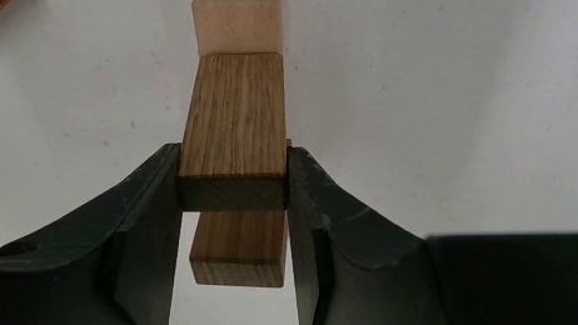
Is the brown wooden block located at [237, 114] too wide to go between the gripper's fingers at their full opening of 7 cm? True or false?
False
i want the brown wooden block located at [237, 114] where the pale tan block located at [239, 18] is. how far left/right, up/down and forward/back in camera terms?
Right 0.0 cm / up 3.3 cm / forward 2.2 cm
